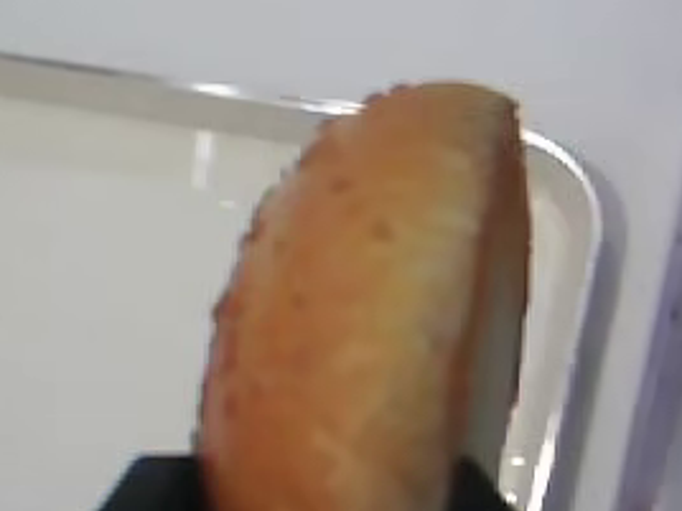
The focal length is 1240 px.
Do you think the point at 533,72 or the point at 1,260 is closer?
the point at 533,72

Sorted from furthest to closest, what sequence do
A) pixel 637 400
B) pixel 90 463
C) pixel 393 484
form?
1. pixel 90 463
2. pixel 637 400
3. pixel 393 484

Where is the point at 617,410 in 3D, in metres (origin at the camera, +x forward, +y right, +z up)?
(0.371, 0.082, -0.046)

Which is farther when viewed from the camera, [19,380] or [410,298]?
[19,380]

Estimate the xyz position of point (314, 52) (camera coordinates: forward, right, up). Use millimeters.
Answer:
(412, -9, 67)

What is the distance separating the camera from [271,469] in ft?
0.347

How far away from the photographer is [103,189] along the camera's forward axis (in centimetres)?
42.0

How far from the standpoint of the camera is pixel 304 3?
41.6cm

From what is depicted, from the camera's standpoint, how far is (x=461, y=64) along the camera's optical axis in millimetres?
400

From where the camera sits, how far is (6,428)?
16.28 inches

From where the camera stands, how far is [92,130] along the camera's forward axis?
16.72 inches

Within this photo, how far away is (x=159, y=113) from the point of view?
16.32 inches

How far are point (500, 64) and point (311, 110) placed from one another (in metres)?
0.062

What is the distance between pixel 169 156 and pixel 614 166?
14.5 cm

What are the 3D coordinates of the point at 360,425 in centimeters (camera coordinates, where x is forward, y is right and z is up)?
(10.4, 0.2, -1.4)

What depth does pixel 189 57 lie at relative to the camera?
42.2 centimetres

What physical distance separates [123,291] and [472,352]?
1.020 ft

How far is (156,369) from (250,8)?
0.125 meters

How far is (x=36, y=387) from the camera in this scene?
0.413m

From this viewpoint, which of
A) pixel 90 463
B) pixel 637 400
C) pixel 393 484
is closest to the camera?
pixel 393 484

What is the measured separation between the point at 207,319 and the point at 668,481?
0.496 ft
